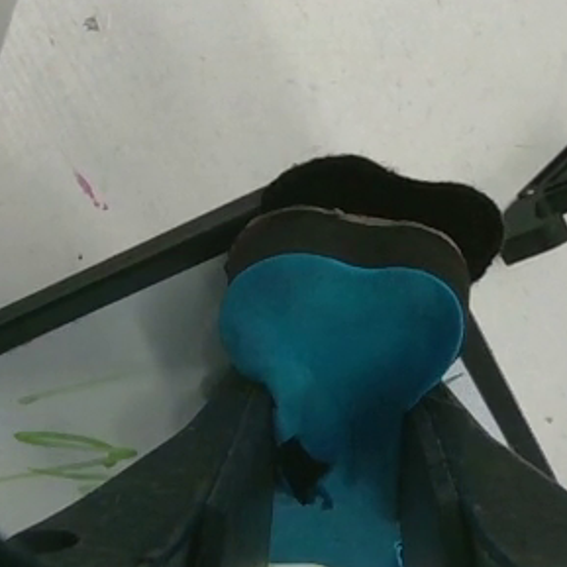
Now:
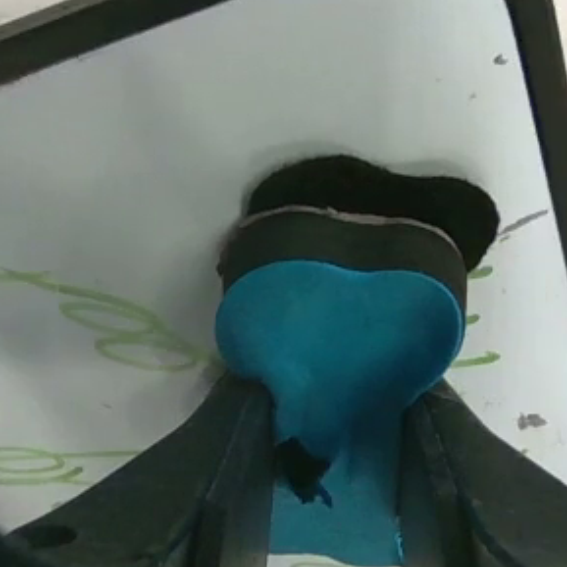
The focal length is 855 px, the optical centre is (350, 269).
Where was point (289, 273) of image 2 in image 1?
moved
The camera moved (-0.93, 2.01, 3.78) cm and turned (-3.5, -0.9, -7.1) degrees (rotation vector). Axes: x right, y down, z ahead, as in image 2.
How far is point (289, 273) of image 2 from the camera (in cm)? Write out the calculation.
In image 1: it moved, so can't triangulate
Estimated depth ~ 11.6 cm
